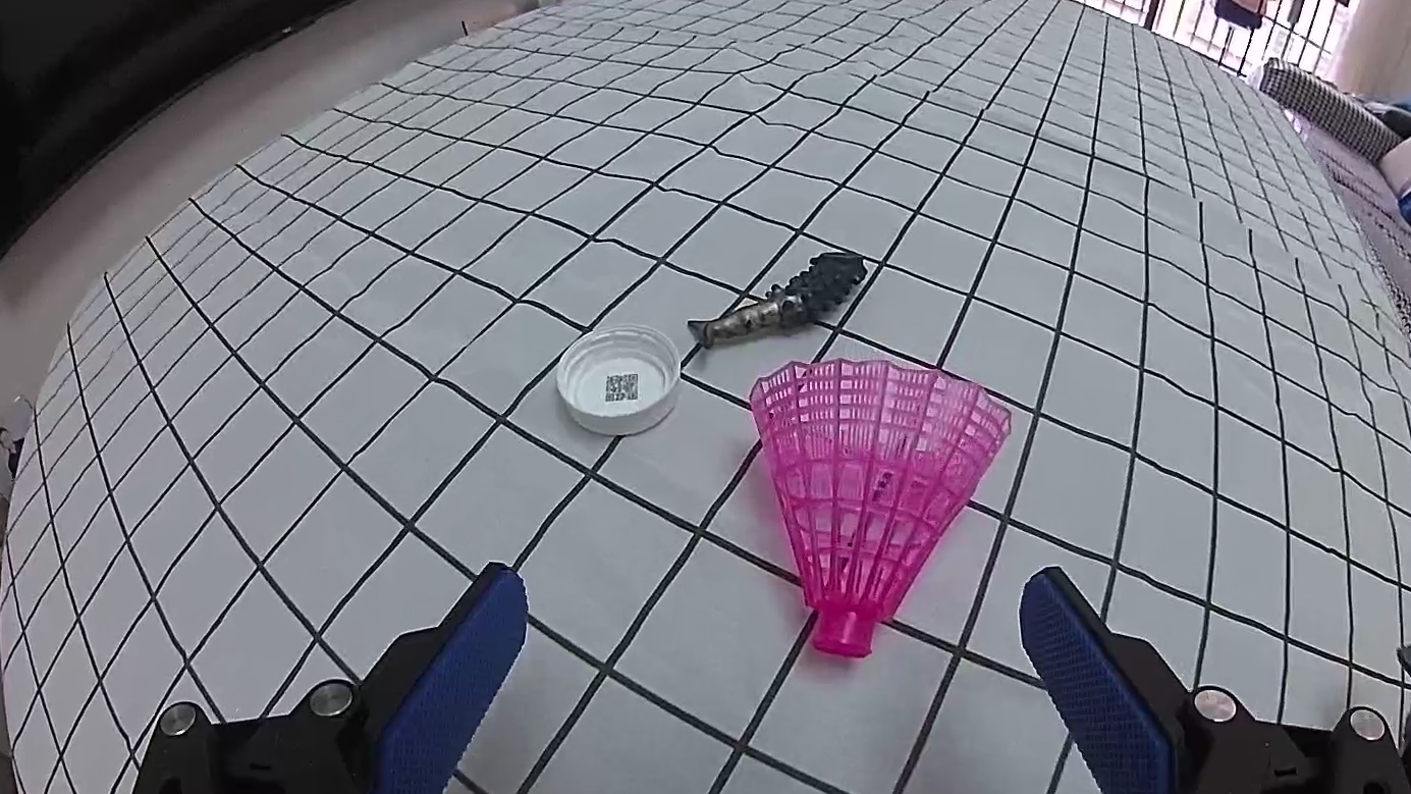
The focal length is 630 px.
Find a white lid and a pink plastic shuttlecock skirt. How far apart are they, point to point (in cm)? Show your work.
White lid: pixel (619, 382), depth ≈ 20.2 cm
Pink plastic shuttlecock skirt: pixel (872, 474), depth ≈ 14.7 cm
Difference across the image ≈ 7.8 cm
Depth difference = 20.2 - 14.7 = 5.5 cm
Straight-line distance = sqrt(difference across the image^2 + depth difference^2) = sqrt(7.8^2 + 5.5^2) = 9.5 cm
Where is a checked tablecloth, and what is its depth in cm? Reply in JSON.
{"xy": [1081, 245], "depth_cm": 27.6}
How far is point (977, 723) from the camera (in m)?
0.14
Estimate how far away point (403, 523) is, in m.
0.16
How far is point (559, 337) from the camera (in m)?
0.22
